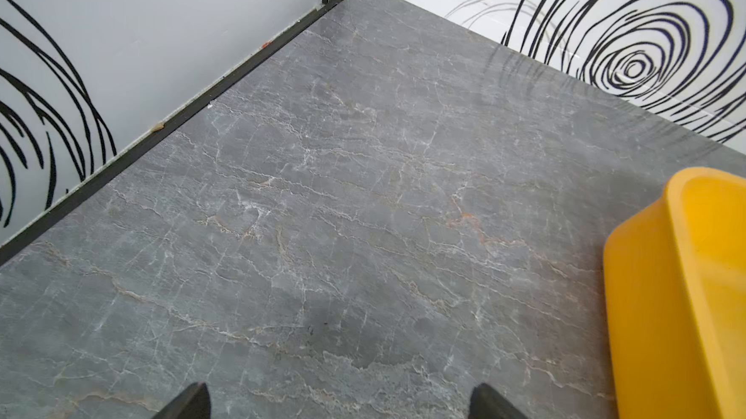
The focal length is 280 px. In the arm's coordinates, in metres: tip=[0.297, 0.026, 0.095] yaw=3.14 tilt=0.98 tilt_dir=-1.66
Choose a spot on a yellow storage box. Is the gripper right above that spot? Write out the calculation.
Yellow storage box: pixel (677, 254)
Spot straight below the gripper: (320, 395)
Error right in the image ≈ 0.207 m
Error up in the image ≈ 0.069 m
Image right, in the arm's axes = (cos(yaw), sin(yaw)) = (cos(3.14), sin(3.14)) = (-1.000, 0.002)
Image up, in the arm's axes = (-sin(yaw), cos(yaw)) = (-0.002, -1.000)
Move = error right × image right + error up × image up = 0.207 × (-1.000, 0.002) + 0.069 × (-0.002, -1.000) = (-0.207, -0.069) m
Goal = tip + move = (0.297, 0.026) + (-0.207, -0.069) = (0.090, -0.043) m
Distance to move = √((-0.207)² + (-0.069)²) = 0.218 m
Lined up (within 0.02 m)? 0.218 ≥ 0.02, so no
